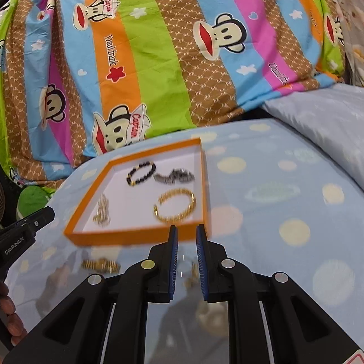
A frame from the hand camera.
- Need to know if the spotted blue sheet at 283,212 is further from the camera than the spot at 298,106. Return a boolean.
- false
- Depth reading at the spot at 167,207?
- ~235 mm
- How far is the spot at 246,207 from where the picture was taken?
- ~196 mm
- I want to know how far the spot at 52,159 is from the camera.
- ~545 mm
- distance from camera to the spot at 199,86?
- ~479 mm
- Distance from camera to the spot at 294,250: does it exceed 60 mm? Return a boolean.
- true
